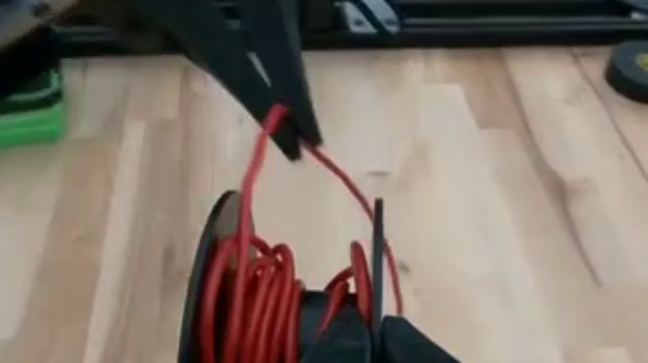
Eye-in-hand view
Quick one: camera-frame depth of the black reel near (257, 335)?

It's 10.5 cm away.

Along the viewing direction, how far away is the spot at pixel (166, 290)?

The camera is 41.5 cm from the spot at pixel (166, 290).

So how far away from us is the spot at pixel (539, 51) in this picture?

Somewhere near 63.4 cm.

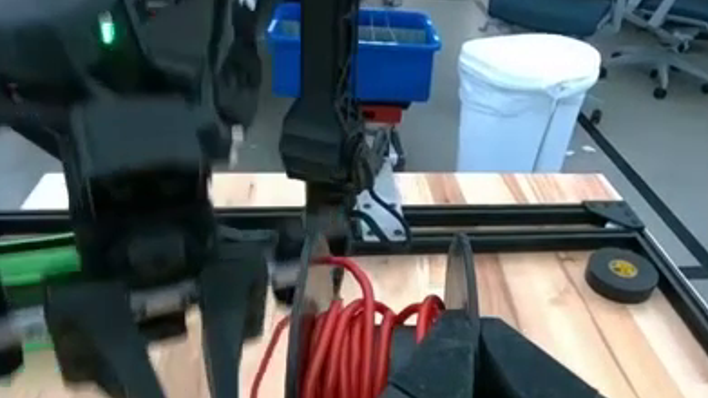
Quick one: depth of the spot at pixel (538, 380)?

It's 7.4 cm away.

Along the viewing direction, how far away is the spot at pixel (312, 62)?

The camera is 54.5 cm from the spot at pixel (312, 62).

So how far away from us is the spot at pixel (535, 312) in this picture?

Somewhere near 58.5 cm.

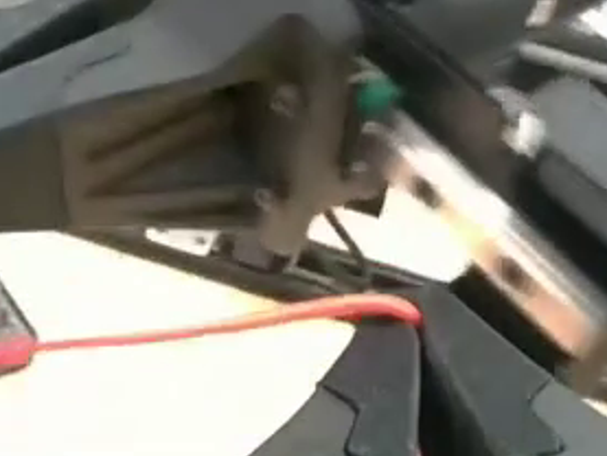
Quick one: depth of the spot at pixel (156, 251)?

It's 57.9 cm away.

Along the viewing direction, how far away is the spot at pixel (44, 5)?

The camera is 11.4 cm from the spot at pixel (44, 5).

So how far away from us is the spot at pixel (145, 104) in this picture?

Somewhere near 10.5 cm.

